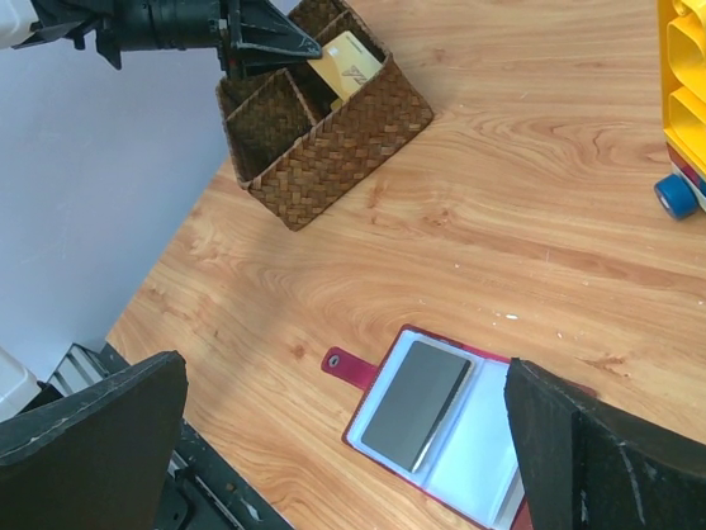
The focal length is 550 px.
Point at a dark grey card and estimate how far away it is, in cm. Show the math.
Position in the image: (423, 387)
Opposite edges: (385, 457), (444, 352)
Size in pixels = √((444 - 385)² + (457 - 352)²) = 120 px
Real size ≈ 8.4 cm
Depth = focal length · real size / size in pixels = 550 · 8.4 / 120 = 38.5 cm
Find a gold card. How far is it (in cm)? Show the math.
Position in the image: (345, 66)
Opposite edges: (326, 81), (364, 46)
Size in pixels = √((364 - 326)² + (81 - 46)²) = 52 px
Real size ≈ 5.3 cm
Depth = focal length · real size / size in pixels = 550 · 5.3 / 52 = 56.1 cm
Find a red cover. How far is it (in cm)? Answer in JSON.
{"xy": [341, 364], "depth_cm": 44.5}
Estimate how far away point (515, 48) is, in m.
0.515
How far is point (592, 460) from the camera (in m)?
0.091
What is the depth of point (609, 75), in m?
0.435
